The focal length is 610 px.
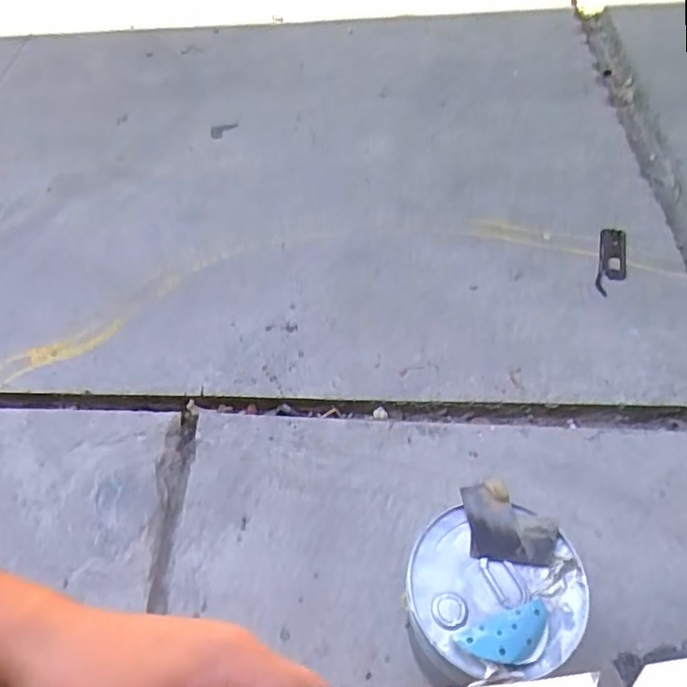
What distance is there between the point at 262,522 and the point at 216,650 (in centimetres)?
113.3

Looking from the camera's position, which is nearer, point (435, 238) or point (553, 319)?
point (553, 319)

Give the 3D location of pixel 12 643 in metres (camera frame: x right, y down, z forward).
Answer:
(-0.135, 0.122, 0.249)

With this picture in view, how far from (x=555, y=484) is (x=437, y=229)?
2.662 ft

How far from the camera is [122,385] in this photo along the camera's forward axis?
156.9cm

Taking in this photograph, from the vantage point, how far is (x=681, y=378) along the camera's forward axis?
4.849 feet

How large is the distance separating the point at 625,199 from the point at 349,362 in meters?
0.989

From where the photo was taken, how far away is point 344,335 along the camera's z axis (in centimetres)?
157.6

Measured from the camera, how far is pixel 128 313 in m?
1.666

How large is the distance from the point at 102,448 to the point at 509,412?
0.980m

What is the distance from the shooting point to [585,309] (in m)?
1.607

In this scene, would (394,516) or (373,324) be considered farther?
(373,324)

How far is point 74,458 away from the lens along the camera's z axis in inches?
57.39

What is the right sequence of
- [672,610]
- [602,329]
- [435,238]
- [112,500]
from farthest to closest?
[435,238] → [602,329] → [112,500] → [672,610]

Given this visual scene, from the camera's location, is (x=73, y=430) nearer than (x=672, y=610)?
No

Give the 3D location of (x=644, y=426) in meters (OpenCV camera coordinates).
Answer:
(0.706, 0.194, 1.435)

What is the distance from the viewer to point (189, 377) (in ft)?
5.137

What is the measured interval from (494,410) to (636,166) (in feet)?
3.249

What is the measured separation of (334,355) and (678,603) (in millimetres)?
920

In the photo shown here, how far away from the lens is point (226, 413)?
151.0 cm

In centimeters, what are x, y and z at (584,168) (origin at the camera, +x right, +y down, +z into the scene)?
(74.7, -54.1, 189.2)

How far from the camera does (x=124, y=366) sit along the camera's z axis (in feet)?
5.257

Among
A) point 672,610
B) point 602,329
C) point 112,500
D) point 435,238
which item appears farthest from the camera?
point 435,238
